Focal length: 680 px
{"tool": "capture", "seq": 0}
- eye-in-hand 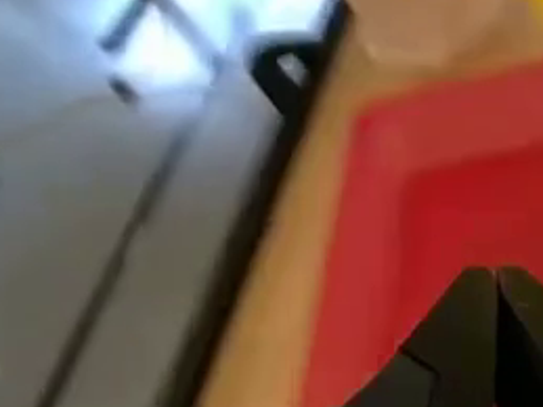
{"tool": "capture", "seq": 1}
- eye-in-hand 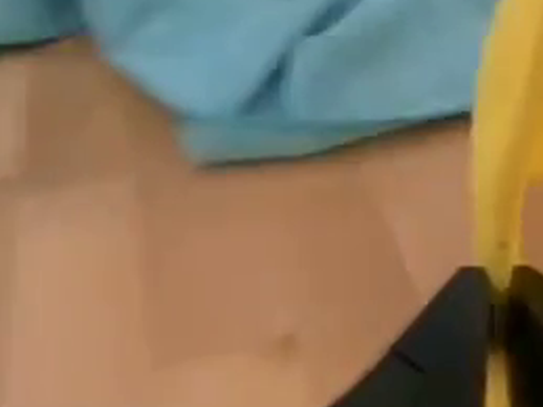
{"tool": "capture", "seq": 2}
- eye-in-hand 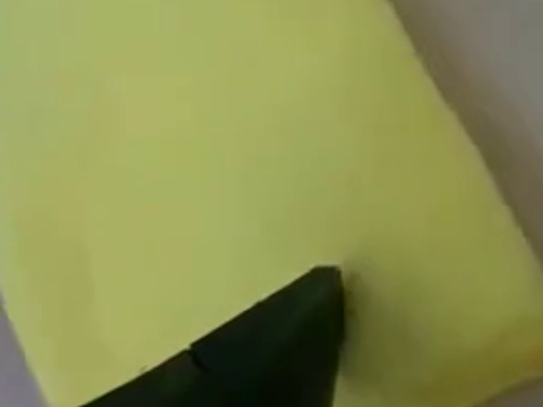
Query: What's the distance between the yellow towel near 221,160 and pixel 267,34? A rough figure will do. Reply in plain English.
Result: Straight line: 30 mm.
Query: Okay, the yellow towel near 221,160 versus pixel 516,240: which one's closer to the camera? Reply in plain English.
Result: Should be pixel 516,240.
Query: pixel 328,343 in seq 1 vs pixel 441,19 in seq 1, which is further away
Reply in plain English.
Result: Pixel 441,19 in seq 1, by depth.
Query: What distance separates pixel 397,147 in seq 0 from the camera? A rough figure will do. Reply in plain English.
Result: 463 mm from the camera.
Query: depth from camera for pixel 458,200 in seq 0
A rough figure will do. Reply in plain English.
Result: Looks like 441 mm.
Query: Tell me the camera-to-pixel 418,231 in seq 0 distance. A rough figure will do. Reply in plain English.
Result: The depth is 446 mm.
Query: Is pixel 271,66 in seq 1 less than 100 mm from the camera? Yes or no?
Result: no
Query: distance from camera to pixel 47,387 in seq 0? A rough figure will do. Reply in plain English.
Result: Its depth is about 1928 mm.
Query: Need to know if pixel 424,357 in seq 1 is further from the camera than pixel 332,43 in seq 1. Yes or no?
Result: no
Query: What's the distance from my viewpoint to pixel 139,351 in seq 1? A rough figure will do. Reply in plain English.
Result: Pixel 139,351 in seq 1 sits about 253 mm away.
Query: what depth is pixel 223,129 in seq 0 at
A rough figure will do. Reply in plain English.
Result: It's 2193 mm away.
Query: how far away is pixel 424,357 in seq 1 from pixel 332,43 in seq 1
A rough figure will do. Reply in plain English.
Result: Around 278 mm.
